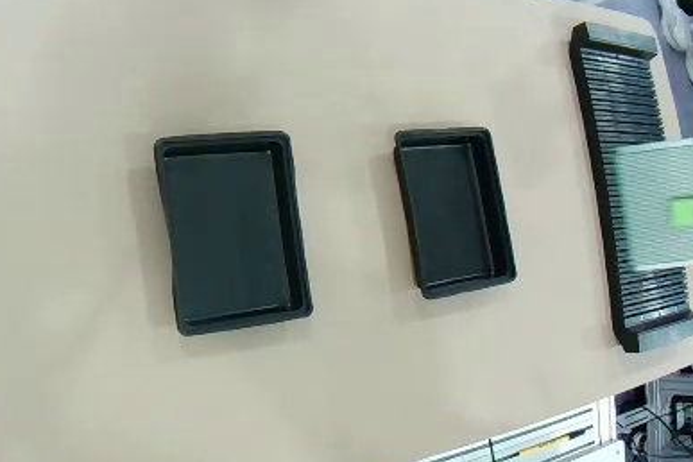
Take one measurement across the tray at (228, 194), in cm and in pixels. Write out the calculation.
Physical span ≈ 13.1 cm
Opposite edges: (168, 238), (298, 220)
Span in pixels = √((298 - 168)² + (238 - 220)²) = 131 px
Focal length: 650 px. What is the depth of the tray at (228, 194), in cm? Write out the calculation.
Depth = focal length · physical span / span in pixels = 650 · 13.1 / 131 = 65.0 cm
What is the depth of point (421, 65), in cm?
73.6
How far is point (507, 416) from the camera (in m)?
0.779
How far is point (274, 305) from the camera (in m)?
0.658
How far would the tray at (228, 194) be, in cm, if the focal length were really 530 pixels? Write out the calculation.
Depth = focal length · physical span / span in pixels = 530 · 13.1 / 131 = 53.0 cm
